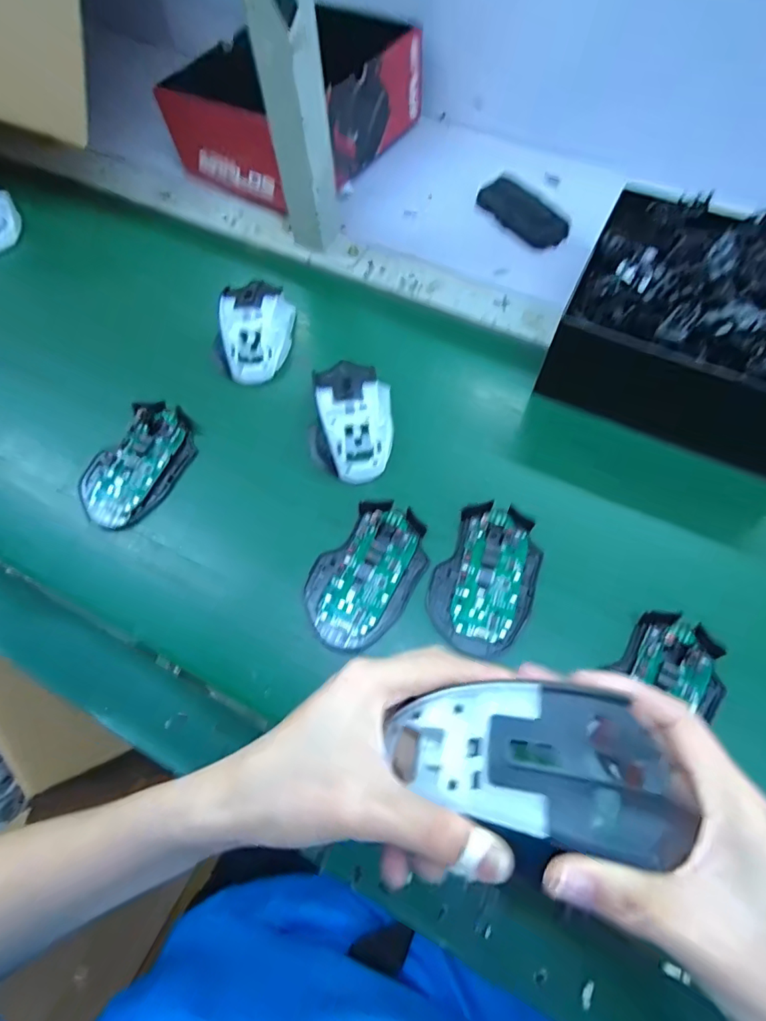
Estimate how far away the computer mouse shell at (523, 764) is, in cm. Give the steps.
Edges: (396, 776), (676, 776)
Real size ≈ 10.9 cm
Apparent size = 676 − 396 = 280 px
Focal length ≈ 500 px
Depth = focal length × real size ÷ apparent size = 500 × 10.9 ÷ 280 = 19.5 cm
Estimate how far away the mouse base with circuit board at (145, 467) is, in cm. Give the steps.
Edges: (181, 408), (95, 525)
Real size ≈ 12.3 cm
Apparent size = √((181 − 95)² + (525 − 408)²) = 145 px
Depth = focal length × real size ÷ apparent size = 500 × 12.3 ÷ 145 = 42.4 cm
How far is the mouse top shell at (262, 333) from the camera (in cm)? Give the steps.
Edges: (256, 280), (256, 385)
Real size ≈ 9.9 cm
Apparent size = 385 − 280 = 105 px
Depth = focal length × real size ÷ apparent size = 500 × 9.9 ÷ 105 = 47.1 cm
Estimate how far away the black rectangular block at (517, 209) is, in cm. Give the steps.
Edges: (486, 184), (561, 243)
Real size ≈ 10.3 cm
Apparent size = √((561 − 486)² + (243 − 184)²) = 95 px
Depth = focal length × real size ÷ apparent size = 500 × 10.3 ÷ 95 = 54.2 cm
